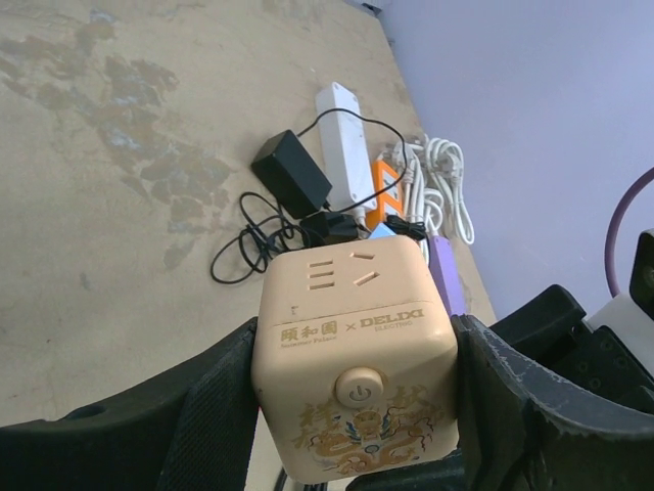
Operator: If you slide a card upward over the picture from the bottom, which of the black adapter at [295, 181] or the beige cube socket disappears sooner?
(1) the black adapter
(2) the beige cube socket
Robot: 2
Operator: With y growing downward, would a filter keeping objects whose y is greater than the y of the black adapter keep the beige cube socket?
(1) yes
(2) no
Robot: 1
